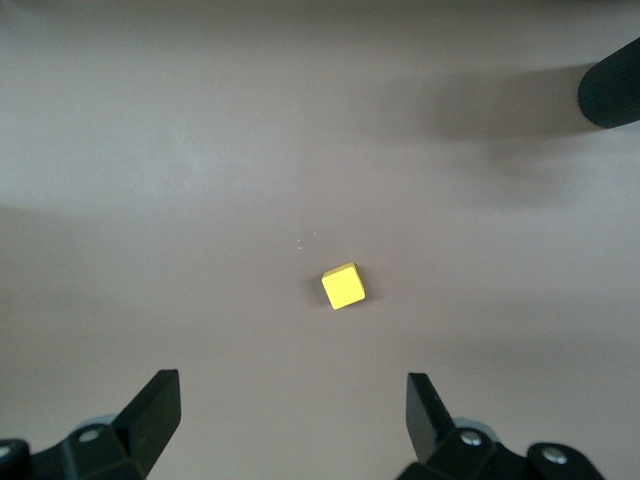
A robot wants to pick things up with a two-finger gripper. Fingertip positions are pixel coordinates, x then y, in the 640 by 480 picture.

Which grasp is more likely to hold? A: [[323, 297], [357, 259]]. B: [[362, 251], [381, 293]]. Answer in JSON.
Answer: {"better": "A", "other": "misses"}

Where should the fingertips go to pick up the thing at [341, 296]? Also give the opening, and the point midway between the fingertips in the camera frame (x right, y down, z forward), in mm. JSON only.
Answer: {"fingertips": [[322, 292], [366, 274]], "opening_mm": 72, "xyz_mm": [33, 64, 588]}

